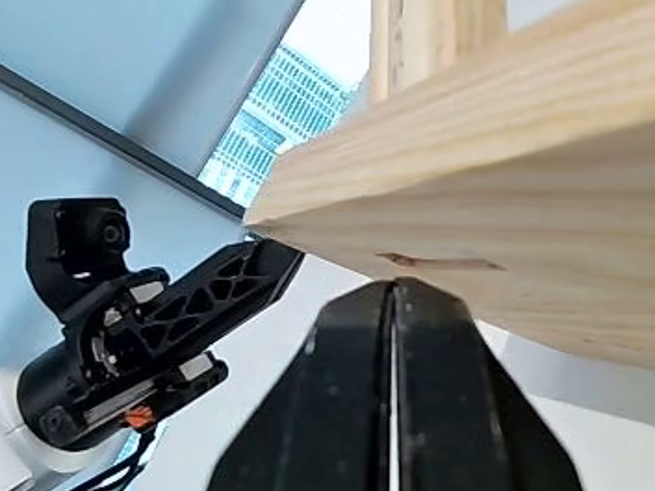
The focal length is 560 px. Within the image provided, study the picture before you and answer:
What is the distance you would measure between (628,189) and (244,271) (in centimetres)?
20.0

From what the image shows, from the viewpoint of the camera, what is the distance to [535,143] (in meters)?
0.062

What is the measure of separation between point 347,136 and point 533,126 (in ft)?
0.154

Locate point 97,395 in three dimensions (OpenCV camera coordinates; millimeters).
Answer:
(-105, 69, 272)

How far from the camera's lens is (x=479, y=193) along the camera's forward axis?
7.6 centimetres

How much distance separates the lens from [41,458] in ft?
0.956

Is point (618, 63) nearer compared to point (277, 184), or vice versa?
point (618, 63)

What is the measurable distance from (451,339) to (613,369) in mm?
155

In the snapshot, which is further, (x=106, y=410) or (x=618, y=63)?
(x=106, y=410)

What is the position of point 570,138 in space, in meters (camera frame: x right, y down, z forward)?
(0.026, -0.012, 0.058)

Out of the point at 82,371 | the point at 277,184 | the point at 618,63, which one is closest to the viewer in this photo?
the point at 618,63

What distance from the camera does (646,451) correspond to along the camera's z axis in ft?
0.561

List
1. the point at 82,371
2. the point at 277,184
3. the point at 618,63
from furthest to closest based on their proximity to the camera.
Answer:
the point at 82,371 > the point at 277,184 > the point at 618,63

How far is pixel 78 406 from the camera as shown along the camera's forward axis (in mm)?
275

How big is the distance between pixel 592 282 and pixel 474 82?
0.055 metres

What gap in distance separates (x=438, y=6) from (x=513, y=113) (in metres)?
0.061

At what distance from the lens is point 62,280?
0.276 metres

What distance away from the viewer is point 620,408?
7.33 inches

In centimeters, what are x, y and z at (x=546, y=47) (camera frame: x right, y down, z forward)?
(2.7, -2.4, 6.7)

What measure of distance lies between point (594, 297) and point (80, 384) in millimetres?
235

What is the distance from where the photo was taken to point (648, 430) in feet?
0.572

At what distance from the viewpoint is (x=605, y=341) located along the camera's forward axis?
0.167 meters
